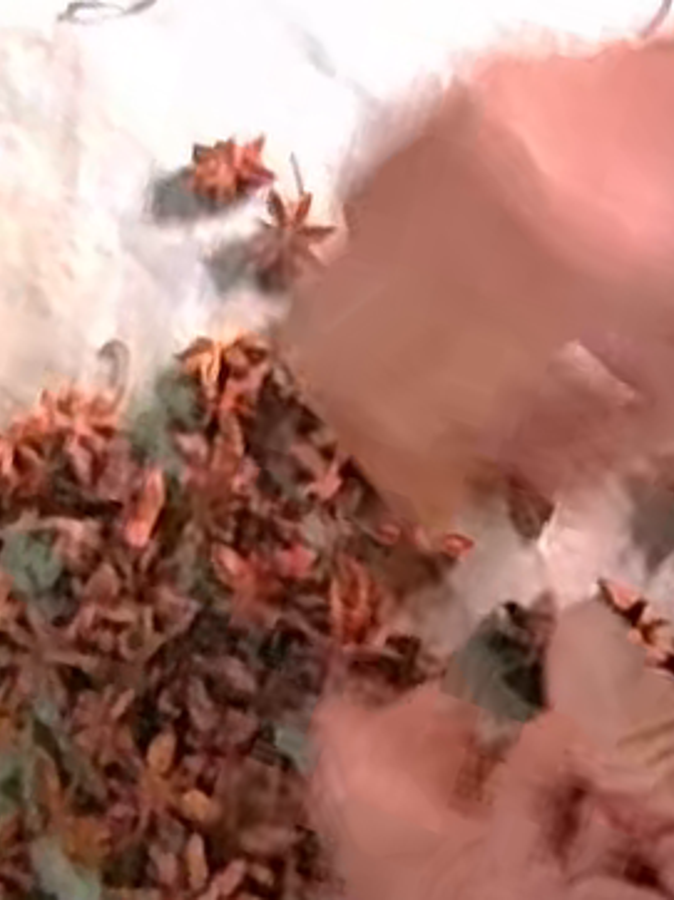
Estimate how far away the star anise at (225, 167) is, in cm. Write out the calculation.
Edges: (185, 173), (274, 174)
Real size ≈ 2.3 cm
Apparent size = √((274 - 185)² + (174 - 173)²) = 89 px
Focal length ≈ 1640 px
Depth = focal length × real size / apparent size = 1640 × 2.3 / 89 = 42.4 cm
